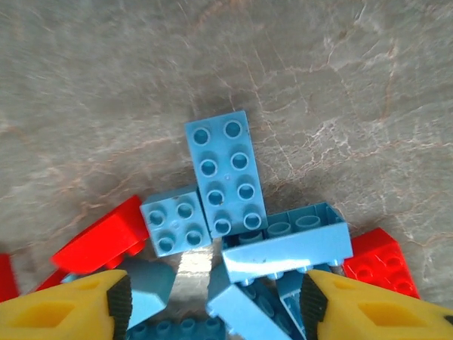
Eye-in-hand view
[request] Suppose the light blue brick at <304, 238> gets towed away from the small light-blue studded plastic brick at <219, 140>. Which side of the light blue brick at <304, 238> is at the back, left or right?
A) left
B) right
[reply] A)
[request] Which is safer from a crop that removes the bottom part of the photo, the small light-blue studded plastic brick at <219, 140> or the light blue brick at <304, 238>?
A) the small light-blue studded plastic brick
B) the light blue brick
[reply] A)
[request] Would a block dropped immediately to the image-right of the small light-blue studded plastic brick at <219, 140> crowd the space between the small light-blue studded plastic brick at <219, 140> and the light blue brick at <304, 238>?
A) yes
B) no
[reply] A)
